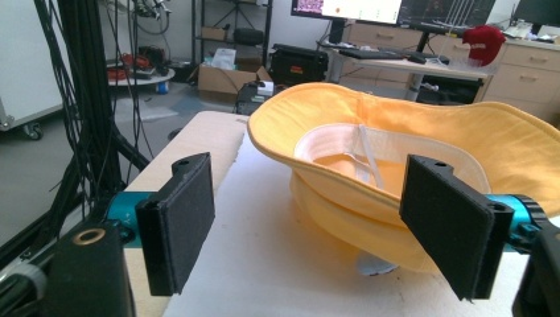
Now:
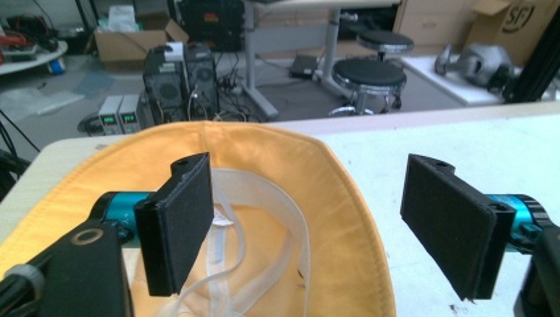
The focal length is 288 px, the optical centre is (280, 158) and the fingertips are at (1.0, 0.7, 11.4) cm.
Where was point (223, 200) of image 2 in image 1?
[369, 153]
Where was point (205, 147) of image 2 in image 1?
[360, 109]
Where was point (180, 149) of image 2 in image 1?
[344, 106]
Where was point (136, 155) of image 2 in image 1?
[305, 102]
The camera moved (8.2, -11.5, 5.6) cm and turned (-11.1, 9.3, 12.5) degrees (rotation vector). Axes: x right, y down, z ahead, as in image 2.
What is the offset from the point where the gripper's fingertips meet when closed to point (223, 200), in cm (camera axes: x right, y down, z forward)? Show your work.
Same point in image 1: (369, 153)
Lens distortion: small
With the camera's turn undone = (369, 153) rotated by (11.1, -9.3, -12.5) degrees = (313, 84)
Disparity in y = 84 - 200 = -116 px
Pixels from centre = 84 - 158 = -74 px
Depth = (focal length × move down - pixels from centre × move ahead) / disparity = (288 × (-11.5) - (-74) × 5.6) / (-116) = (-3312 - (-414.4)) / (-116) = -2897.6 / (-116) = 25.0 cm
Right of the camera = (x - centre x) × depth / focal length = (223 - 280) × 25.0 / 288 = -4.9 cm
Down from the camera = (y - centre y) × depth / focal length = (200 - 158) × 25.0 / 288 = 3.6 cm
From the fingertips = (right, down, depth) - fingertips = (-4.9, 3.6, 25.0) - (1.0, 0.7, 11.4) = (-5.9, 2.9, 13.6) cm
Between the fingers? no
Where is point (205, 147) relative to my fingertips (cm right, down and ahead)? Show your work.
Same point in image 1: (360, 109)
Lens distortion: small
With the camera's turn undone = (360, 109) rotated by (11.1, -9.3, -12.5) degrees = (296, 40)
Disparity in y = 40 - 147 = -107 px
Pixels from centre = 40 - 158 = -118 px
Depth = (focal length × move down - pixels from centre × move ahead) / disparity = (288 × (-11.5) - (-118) × 5.6) / (-107) = (-3312 - (-660.8)) / (-107) = -2651.2 / (-107) = 24.8 cm
Right of the camera = (x - centre x) × depth / focal length = (205 - 280) × 24.8 / 288 = -6.5 cm
Down from the camera = (y - centre y) × depth / focal length = (147 - 158) × 24.8 / 288 = -0.9 cm
From the fingertips = (right, down, depth) - fingertips = (-6.5, -0.9, 24.8) - (1.0, 0.7, 11.4) = (-7.5, -1.6, 13.4) cm
Between the fingers? no
